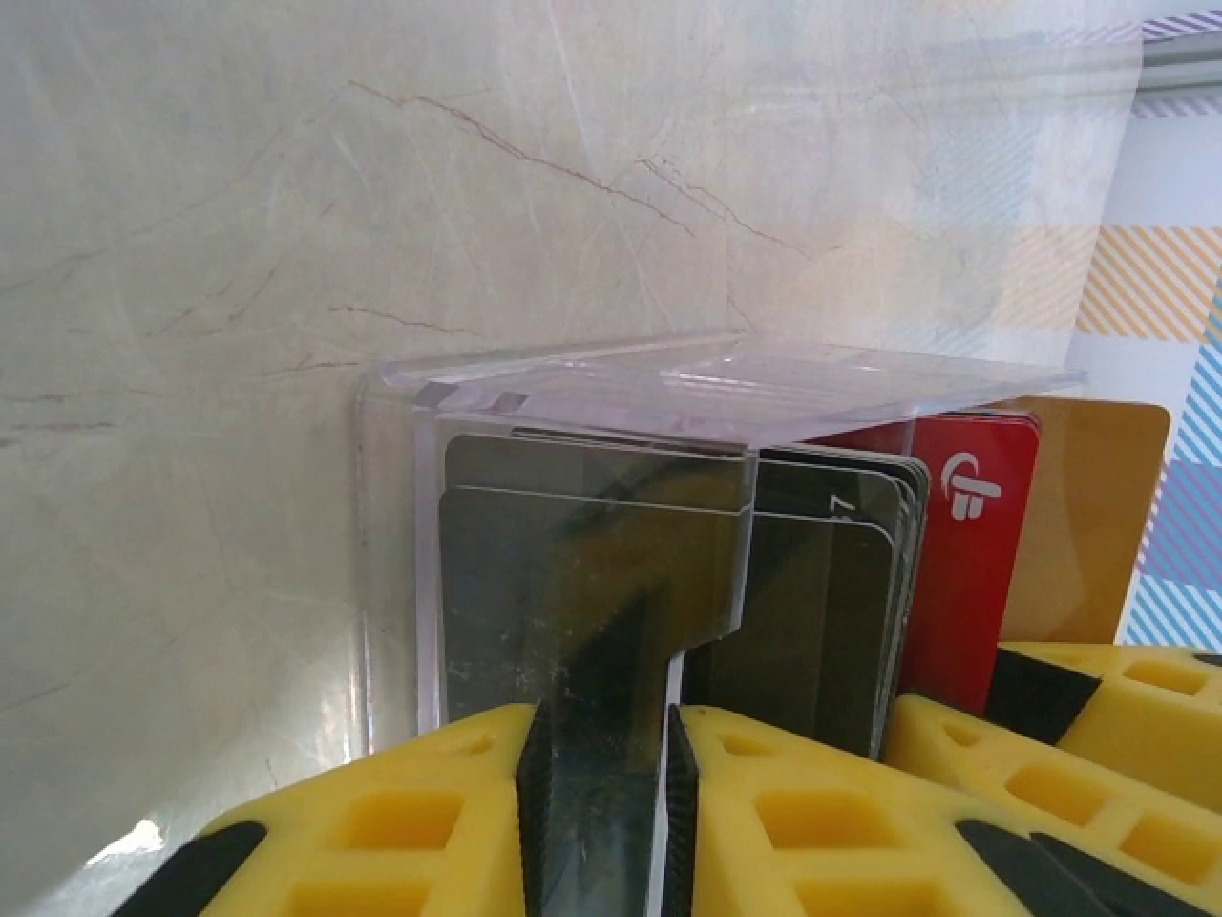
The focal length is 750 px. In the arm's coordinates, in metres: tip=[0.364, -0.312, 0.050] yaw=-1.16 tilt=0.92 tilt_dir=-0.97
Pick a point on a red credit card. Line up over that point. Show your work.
Red credit card: at (978, 453)
Spot straight below the gripper: (602, 742)
Error right in the picture: about 0.054 m
Error up in the picture: about 0.029 m
Picture right, in the arm's axes = (cos(yaw), sin(yaw)) = (cos(-1.16), sin(-1.16)) = (0.399, -0.917)
Picture up, in the arm's axes = (-sin(yaw), cos(yaw)) = (0.917, 0.399)
Move = error right * picture right + error up * picture up = 0.054 * (0.399, -0.917) + 0.029 * (0.917, 0.399) = (0.048, -0.038) m
Target = tip + move = (0.364, -0.312) + (0.048, -0.038) = (0.412, -0.350) m
Length of the move = sqrt(0.048^2 + (-0.038)^2) = 0.061 m
Lined up already (within 0.02 m)? 0.061 >= 0.02, so no
